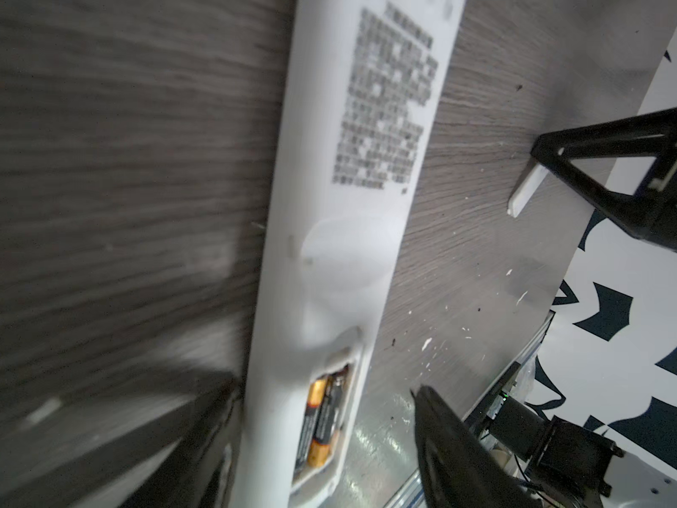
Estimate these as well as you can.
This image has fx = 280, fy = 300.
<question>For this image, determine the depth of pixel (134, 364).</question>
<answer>It's roughly 7.1 centimetres from the lens.</answer>
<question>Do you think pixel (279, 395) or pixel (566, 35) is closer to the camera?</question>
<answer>Pixel (279, 395).</answer>
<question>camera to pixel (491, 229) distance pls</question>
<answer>The depth is 20.4 centimetres.</answer>
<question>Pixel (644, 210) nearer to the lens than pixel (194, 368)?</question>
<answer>No.</answer>
